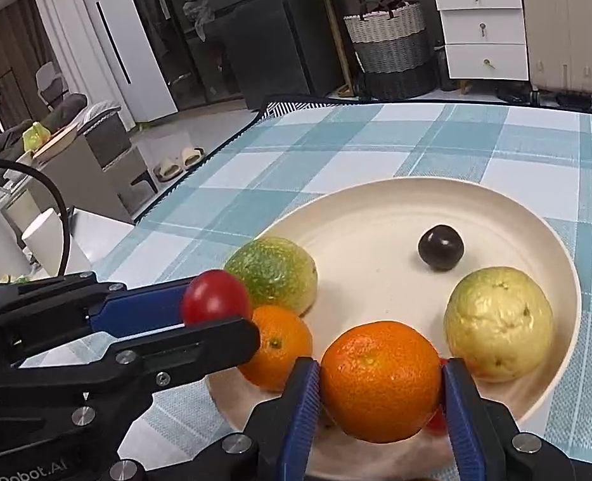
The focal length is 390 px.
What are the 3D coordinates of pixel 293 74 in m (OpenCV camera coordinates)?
(-0.047, -0.871, 1.921)

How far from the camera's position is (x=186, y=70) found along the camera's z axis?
8.371ft

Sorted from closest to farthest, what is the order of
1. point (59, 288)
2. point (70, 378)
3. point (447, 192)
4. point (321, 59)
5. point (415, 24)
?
point (70, 378)
point (59, 288)
point (447, 192)
point (415, 24)
point (321, 59)

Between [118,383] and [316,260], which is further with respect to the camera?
[316,260]

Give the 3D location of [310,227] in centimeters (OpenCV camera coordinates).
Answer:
(1.0, -0.9, 27.5)

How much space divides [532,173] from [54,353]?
46.1 cm

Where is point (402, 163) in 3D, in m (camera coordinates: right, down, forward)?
(0.093, -0.071, 0.336)

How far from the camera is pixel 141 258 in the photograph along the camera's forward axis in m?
0.379

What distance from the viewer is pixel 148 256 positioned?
0.377 metres

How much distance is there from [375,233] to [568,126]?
23.8 centimetres

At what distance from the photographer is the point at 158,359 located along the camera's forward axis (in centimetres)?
12.6

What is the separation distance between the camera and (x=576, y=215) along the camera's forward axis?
0.699ft

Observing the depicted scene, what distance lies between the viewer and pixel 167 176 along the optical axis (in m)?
1.886

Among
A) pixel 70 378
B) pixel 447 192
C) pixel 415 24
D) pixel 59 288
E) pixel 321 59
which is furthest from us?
pixel 321 59

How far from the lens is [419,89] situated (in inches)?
66.44

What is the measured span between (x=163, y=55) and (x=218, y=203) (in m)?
2.717

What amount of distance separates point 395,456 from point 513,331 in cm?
7.0

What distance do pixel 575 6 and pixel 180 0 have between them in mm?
2256

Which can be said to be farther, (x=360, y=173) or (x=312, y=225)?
(x=360, y=173)

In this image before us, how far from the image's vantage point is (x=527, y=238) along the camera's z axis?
0.194 metres

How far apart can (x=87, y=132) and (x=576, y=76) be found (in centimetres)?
202.4

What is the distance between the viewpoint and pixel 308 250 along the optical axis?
273mm

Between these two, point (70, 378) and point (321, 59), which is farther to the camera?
point (321, 59)
